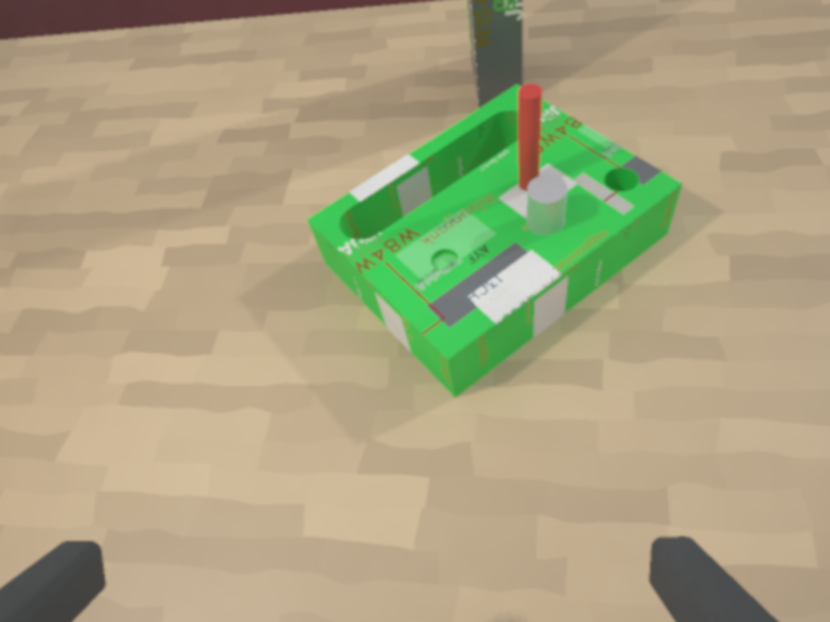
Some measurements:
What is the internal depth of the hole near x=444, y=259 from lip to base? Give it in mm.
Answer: 3
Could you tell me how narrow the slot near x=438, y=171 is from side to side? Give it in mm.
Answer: 21
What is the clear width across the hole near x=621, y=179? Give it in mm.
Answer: 14
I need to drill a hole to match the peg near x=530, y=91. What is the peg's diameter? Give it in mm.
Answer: 8
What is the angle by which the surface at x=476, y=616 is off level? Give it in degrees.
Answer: 0
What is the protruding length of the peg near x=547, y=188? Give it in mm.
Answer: 17
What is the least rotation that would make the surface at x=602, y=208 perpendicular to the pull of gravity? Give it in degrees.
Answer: 0
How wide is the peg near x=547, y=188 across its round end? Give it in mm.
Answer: 15
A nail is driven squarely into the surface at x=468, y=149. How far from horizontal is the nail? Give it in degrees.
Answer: 0
